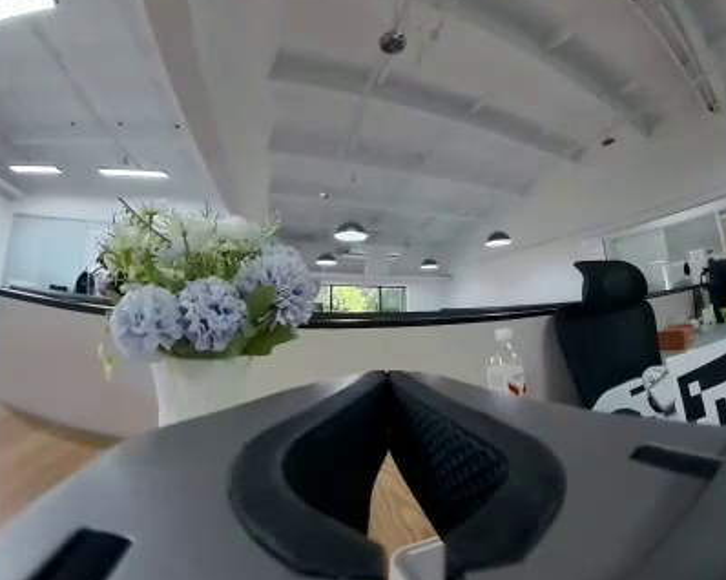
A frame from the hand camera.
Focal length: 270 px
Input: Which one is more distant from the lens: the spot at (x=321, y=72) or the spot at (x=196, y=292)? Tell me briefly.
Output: The farther one is the spot at (x=321, y=72).
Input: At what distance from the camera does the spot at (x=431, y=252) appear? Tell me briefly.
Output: 6.40 m, roughly.
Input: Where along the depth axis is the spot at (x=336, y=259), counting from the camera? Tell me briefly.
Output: I'd say 6.15 m.
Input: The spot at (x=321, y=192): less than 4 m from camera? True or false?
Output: false
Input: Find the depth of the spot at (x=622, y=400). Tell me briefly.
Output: About 0.19 m.
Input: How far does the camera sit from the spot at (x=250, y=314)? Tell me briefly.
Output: Close to 0.18 m.
